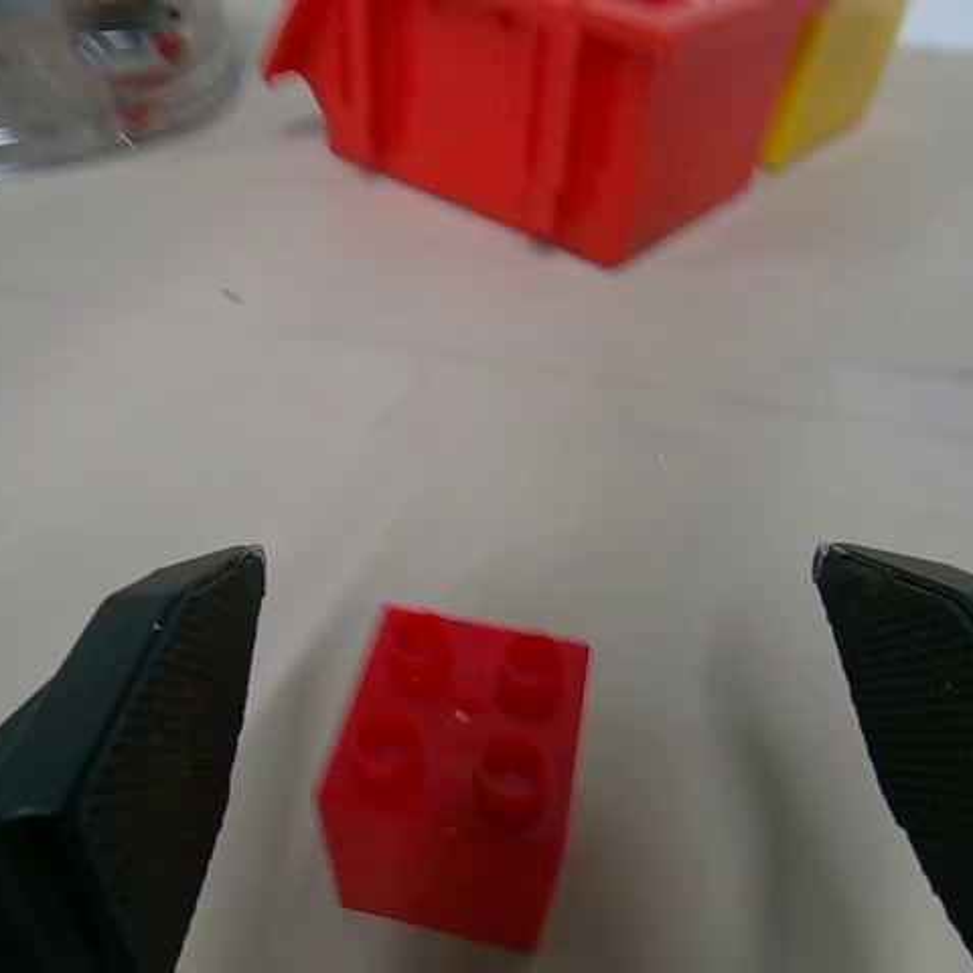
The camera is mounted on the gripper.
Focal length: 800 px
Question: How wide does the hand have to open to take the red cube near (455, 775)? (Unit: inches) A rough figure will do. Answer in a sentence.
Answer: Width-wise, the red cube near (455, 775) comes in at 1 inch.

